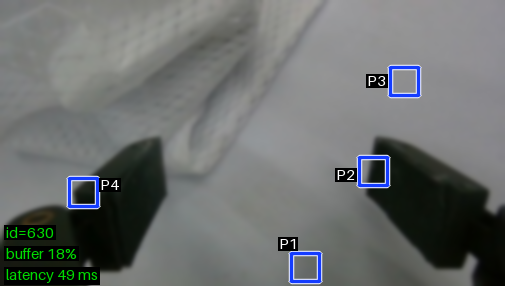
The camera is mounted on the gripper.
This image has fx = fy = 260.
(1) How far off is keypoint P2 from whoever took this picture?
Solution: 8.9 centimetres
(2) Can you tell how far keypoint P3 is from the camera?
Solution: 13.7 centimetres
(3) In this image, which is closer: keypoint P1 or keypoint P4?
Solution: keypoint P4
